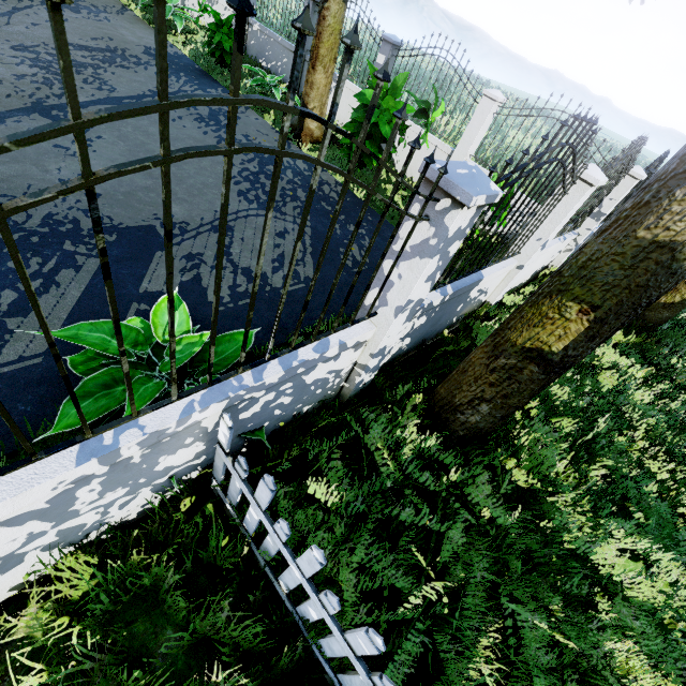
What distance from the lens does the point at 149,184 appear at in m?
5.50

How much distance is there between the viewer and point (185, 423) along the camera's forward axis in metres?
2.01

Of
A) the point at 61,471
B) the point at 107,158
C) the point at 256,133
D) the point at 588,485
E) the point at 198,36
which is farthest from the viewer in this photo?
the point at 198,36

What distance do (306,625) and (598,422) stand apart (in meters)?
4.81

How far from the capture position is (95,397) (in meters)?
2.49

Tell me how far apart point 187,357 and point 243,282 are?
2.15m

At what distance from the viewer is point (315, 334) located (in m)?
2.46

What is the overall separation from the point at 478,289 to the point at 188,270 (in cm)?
393

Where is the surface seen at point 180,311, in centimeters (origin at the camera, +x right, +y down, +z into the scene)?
(-151, -29, 319)

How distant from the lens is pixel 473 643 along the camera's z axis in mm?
2668

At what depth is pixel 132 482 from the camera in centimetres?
213

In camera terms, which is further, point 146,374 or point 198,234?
point 198,234

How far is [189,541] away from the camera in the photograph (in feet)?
8.62

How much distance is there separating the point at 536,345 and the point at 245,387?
2.27 meters

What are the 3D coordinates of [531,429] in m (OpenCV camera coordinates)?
(2.13, 0.98, 3.88)

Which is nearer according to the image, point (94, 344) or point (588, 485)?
point (94, 344)

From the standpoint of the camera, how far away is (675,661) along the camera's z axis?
2.75m

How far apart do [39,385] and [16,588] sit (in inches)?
61.6

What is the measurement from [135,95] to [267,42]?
6652mm

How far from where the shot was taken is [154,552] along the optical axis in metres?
2.52

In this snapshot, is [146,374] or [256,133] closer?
[146,374]

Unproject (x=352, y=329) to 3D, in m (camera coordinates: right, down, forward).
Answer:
(0.08, -0.11, 2.90)

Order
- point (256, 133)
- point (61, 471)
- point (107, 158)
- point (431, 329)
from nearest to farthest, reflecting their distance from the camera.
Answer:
point (61, 471)
point (431, 329)
point (107, 158)
point (256, 133)
